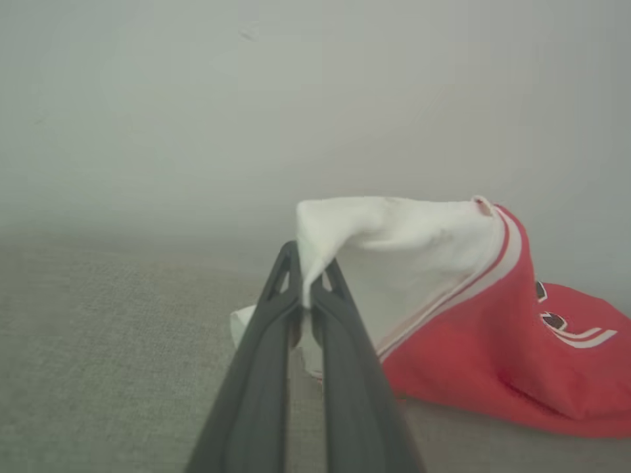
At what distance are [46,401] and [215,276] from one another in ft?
0.453

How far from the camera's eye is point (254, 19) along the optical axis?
0.965 feet

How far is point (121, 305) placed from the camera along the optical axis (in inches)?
9.28

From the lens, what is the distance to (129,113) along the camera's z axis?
0.350m

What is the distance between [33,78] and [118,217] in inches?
7.11

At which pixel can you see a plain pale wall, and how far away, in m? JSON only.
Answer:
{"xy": [164, 98], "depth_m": 0.339}

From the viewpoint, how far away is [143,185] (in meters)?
0.403

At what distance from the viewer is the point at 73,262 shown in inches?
10.26

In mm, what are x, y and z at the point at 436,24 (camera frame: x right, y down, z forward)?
(114, -200, 291)

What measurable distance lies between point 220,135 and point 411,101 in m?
0.212

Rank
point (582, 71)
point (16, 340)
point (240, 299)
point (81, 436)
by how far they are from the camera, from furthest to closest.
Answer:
point (582, 71) > point (240, 299) > point (16, 340) > point (81, 436)

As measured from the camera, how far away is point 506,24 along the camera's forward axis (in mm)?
288

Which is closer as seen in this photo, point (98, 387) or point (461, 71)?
point (98, 387)

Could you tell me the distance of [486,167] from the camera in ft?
1.215

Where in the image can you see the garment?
(492,355)

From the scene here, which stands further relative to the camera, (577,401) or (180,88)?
(180,88)

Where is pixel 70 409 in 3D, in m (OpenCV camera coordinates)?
(-0.132, 0.093, 0.171)

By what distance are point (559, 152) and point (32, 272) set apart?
1.721ft

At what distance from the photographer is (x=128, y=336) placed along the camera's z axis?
21.5 centimetres
